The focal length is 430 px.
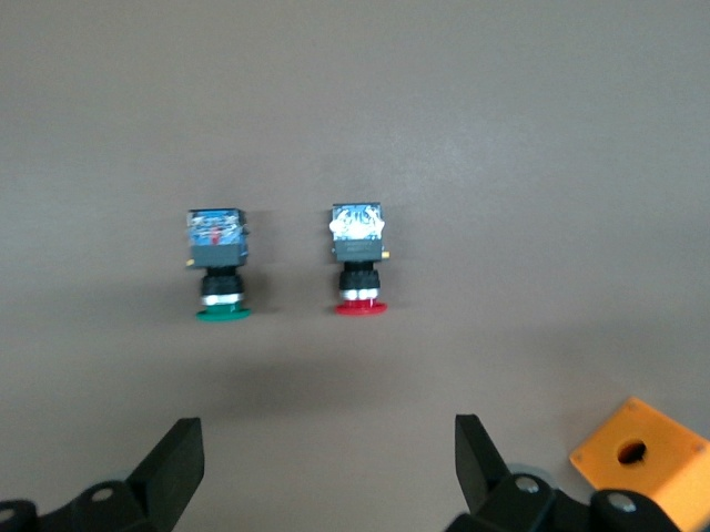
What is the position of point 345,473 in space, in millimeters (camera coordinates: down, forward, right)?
(163, 337, -9)

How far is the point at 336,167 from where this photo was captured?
1.029 ft

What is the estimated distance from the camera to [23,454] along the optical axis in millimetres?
330

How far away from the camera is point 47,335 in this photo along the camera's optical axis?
321mm

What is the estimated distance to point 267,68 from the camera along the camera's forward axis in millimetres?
305

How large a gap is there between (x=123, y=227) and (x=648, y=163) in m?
0.391

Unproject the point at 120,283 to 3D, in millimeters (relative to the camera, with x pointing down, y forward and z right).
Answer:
(12, 318, -177)

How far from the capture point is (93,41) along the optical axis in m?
0.300

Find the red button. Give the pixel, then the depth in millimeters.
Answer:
[359,261], 295 millimeters

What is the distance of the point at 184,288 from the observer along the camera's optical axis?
320 millimetres

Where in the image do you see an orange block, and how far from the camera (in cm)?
[638, 460], 29.2 cm

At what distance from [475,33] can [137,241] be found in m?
0.288

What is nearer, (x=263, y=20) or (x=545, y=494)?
(x=545, y=494)

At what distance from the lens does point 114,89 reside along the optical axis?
0.304 m

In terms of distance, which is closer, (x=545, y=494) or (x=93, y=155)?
(x=545, y=494)

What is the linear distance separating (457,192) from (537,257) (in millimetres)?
78

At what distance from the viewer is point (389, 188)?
0.316 metres

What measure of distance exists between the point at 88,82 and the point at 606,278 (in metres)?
0.407

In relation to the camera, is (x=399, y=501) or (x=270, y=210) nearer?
(x=270, y=210)
